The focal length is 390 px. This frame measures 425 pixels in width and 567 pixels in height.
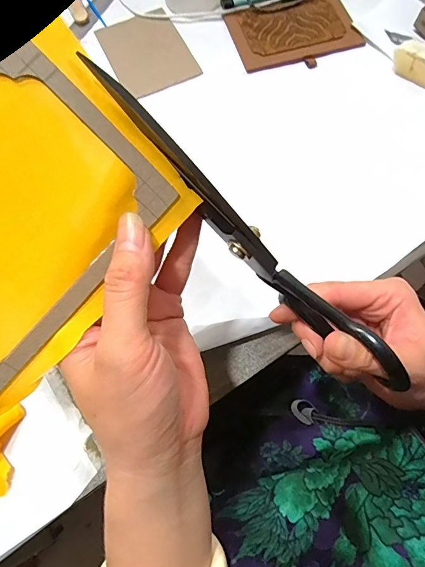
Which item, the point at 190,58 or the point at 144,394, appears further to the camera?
the point at 190,58

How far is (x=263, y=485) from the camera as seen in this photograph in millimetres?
315

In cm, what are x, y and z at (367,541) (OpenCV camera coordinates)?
(8.6, 14.3, 21.9)

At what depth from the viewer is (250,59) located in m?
0.489

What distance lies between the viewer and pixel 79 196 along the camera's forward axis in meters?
0.182

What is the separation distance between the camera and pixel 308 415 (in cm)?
37.7

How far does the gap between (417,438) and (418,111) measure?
0.401 metres

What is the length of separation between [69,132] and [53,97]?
1.5 cm

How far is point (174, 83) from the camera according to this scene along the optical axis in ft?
1.580

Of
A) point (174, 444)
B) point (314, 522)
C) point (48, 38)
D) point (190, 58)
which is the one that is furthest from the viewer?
point (190, 58)

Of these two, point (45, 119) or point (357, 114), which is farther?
point (357, 114)

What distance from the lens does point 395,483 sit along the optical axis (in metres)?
0.235

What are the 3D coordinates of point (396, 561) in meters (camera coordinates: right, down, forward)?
(0.095, 0.143, 0.203)

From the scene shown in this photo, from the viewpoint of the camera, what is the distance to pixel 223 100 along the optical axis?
48.7 centimetres

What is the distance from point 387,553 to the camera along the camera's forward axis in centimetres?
20.7

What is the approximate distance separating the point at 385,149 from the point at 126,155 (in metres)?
0.418

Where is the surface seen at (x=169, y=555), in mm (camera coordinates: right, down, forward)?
(-23, 143, 209)

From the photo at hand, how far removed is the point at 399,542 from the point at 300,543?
71 mm

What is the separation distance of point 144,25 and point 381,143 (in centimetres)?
34.5

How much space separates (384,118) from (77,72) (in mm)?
438

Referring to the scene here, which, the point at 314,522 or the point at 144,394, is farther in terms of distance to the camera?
the point at 314,522

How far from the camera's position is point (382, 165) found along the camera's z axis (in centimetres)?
49.3

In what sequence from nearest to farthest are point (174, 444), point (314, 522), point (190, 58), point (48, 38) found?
point (48, 38) < point (174, 444) < point (314, 522) < point (190, 58)
